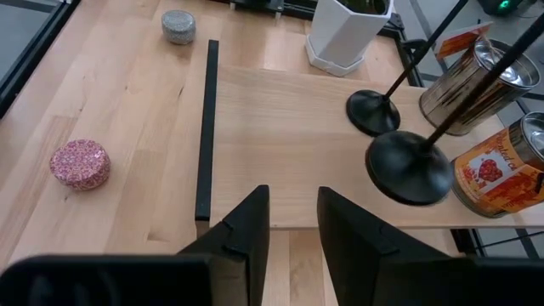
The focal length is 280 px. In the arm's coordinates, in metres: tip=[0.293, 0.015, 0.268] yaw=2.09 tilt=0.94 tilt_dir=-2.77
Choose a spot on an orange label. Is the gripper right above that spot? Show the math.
Orange label: at (495, 178)
Spot straight below the gripper: (238, 285)
Offset right in the picture ≈ 0.222 m
Offset up in the picture ≈ 0.074 m
Picture right, in the arm's axes = (cos(yaw), sin(yaw)) = (cos(2.09), sin(2.09)) = (-0.496, 0.868)
Picture up, in the arm's axes = (-sin(yaw), cos(yaw)) = (-0.868, -0.496)
Move = offset right * picture right + offset up * picture up = 0.222 * (-0.496, 0.868) + 0.074 * (-0.868, -0.496) = (-0.174, 0.156) m
Goal = tip + move = (0.293, 0.015) + (-0.174, 0.156) = (0.119, 0.171) m
Distance to move = sqrt((-0.174)^2 + 0.156^2) = 0.234 m
Lined up (within 0.02 m)? 0.234 >= 0.02, so no
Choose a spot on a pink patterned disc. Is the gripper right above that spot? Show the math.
Pink patterned disc: at (80, 161)
Spot straight below the gripper: (238, 285)
Offset right in the picture ≈ -0.209 m
Offset up in the picture ≈ 0.131 m
Picture right, in the arm's axes = (cos(yaw), sin(yaw)) = (cos(2.09), sin(2.09)) = (-0.496, 0.868)
Picture up, in the arm's axes = (-sin(yaw), cos(yaw)) = (-0.868, -0.496)
Move = offset right * picture right + offset up * picture up = -0.209 * (-0.496, 0.868) + 0.131 * (-0.868, -0.496) = (-0.010, -0.246) m
Goal = tip + move = (0.293, 0.015) + (-0.010, -0.246) = (0.283, -0.231) m
Distance to move = sqrt((-0.010)^2 + (-0.246)^2) = 0.246 m
Lined up (within 0.02 m)? 0.246 >= 0.02, so no
